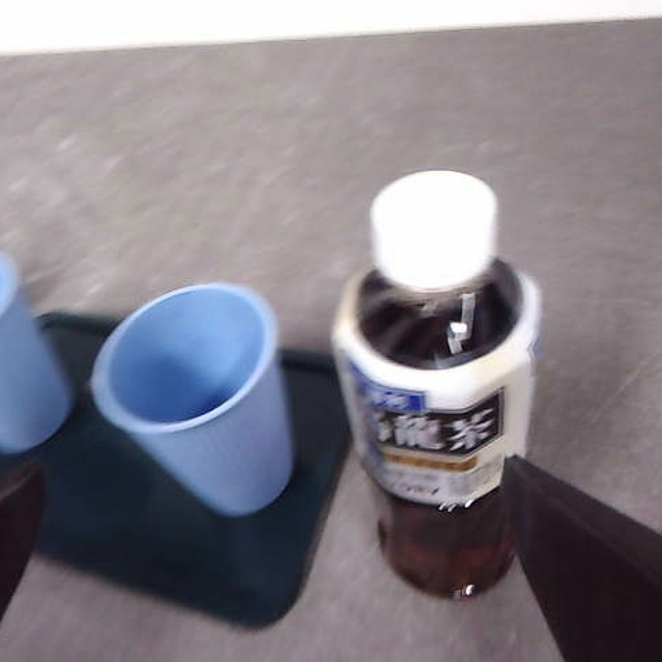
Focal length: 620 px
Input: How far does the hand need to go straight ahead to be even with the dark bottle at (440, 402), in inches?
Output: Roughly 2.2 in ahead of the tips.
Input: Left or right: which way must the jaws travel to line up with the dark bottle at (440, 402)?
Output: Right, that's it.
